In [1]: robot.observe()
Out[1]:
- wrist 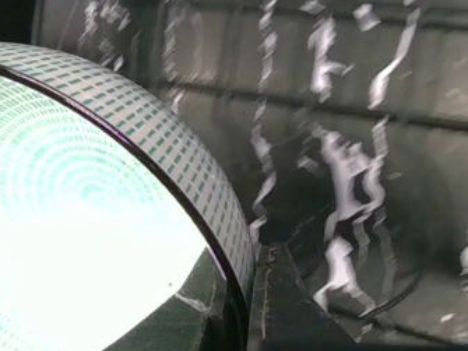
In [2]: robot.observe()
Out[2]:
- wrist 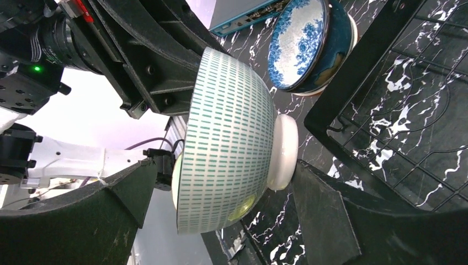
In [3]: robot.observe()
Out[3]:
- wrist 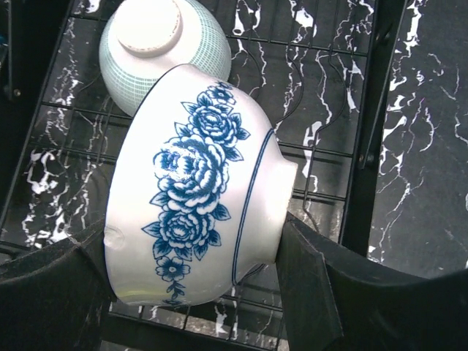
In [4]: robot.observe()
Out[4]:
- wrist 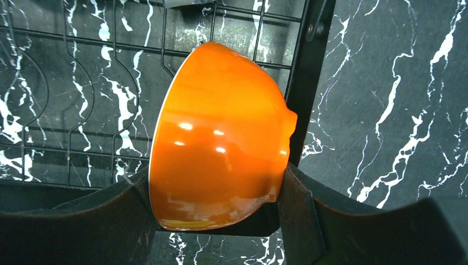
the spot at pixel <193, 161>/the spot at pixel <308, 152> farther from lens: The spot at pixel <308, 152>.
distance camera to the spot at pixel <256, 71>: 0.122 m.
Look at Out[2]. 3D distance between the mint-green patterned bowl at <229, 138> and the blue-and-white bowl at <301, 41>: 0.292 m.
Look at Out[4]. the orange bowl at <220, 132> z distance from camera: 0.101 m.
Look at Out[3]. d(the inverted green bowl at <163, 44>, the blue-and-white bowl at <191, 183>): 0.149 m.
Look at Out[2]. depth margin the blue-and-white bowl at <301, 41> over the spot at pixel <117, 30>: 0.192 m.
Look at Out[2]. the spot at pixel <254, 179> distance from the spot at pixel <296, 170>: 0.033 m.
